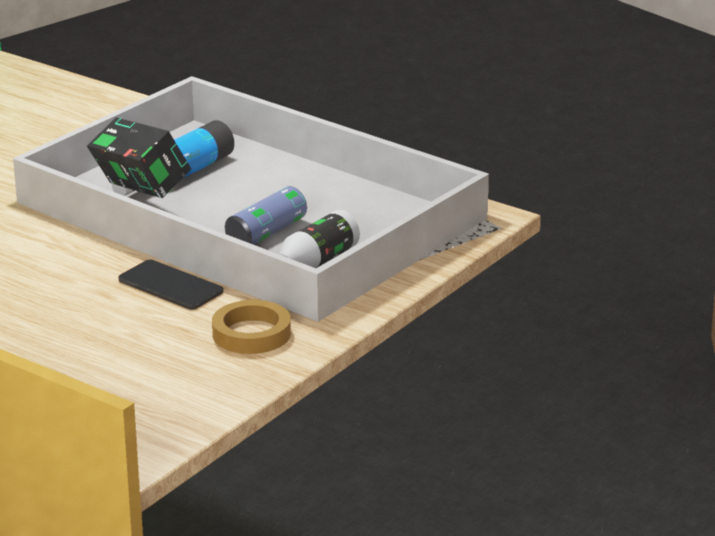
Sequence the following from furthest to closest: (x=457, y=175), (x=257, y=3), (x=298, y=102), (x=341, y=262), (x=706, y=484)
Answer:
(x=257, y=3), (x=298, y=102), (x=706, y=484), (x=457, y=175), (x=341, y=262)

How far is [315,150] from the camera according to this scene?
135.64 inches

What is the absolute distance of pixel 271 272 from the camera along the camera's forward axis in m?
3.03

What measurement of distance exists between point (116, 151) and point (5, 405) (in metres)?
0.63

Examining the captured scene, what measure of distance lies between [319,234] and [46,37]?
11.373 feet

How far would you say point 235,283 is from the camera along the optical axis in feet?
10.13

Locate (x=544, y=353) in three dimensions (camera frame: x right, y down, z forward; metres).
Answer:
(0.411, 0.187, 4.779)

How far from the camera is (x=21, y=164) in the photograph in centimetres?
329.9

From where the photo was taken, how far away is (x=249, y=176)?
3.41 meters

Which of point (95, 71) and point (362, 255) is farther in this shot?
point (95, 71)

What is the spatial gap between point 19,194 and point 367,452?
4.332 ft

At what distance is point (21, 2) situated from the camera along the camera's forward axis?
21.031 feet

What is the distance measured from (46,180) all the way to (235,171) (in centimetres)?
31.6

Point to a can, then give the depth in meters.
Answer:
(267, 215), 3.193 meters

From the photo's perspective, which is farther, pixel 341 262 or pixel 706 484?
pixel 706 484

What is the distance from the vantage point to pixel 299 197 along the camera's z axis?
3.24 m

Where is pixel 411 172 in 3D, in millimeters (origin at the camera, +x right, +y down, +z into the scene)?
(83, -146, 3332)

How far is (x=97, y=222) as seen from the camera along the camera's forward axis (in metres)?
3.23
